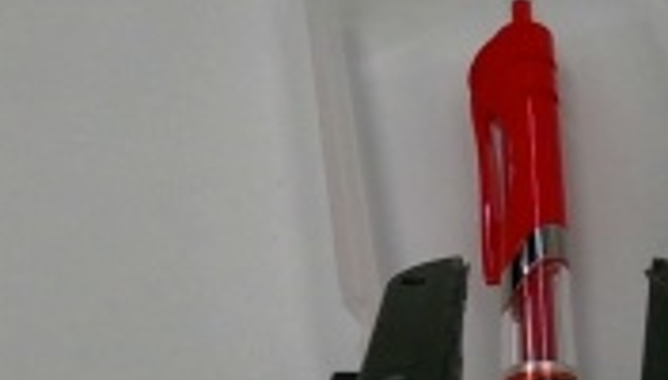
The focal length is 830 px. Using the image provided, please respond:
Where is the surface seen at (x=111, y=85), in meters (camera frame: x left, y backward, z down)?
(0.045, -0.186, -0.021)

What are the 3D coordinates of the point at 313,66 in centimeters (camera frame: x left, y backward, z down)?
(0.3, -17.4, -2.5)

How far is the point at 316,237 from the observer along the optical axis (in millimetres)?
152

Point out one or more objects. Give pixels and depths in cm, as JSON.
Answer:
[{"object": "red click pen", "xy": [537, 305], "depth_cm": 12.2}]

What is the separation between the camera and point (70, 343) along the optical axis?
0.15 metres

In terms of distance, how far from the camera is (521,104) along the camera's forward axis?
142mm

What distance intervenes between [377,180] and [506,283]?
36mm

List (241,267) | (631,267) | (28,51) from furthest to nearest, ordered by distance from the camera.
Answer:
(28,51) > (241,267) > (631,267)

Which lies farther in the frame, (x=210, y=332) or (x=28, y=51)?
(x=28, y=51)

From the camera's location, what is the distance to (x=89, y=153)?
0.581 feet

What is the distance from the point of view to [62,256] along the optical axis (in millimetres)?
165

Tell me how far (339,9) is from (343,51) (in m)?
0.01

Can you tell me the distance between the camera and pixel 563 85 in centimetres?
15.4

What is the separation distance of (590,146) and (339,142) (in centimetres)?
4.7

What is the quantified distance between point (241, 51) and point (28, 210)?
53mm

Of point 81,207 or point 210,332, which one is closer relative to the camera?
point 210,332

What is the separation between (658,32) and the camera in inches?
6.10

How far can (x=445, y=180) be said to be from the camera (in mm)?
150
